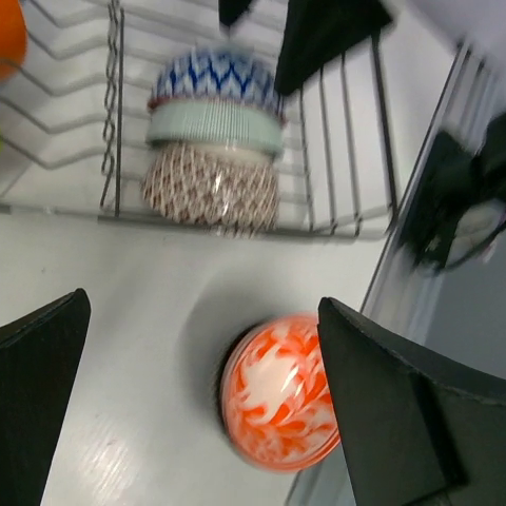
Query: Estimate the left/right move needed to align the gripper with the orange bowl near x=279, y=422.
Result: Right 51 millimetres
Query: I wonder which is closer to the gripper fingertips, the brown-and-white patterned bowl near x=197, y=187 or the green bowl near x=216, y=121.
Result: The brown-and-white patterned bowl
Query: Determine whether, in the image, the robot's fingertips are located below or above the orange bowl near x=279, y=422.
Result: Above
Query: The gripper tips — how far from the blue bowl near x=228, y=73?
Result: 201 millimetres
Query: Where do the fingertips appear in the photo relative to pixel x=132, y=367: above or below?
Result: Above
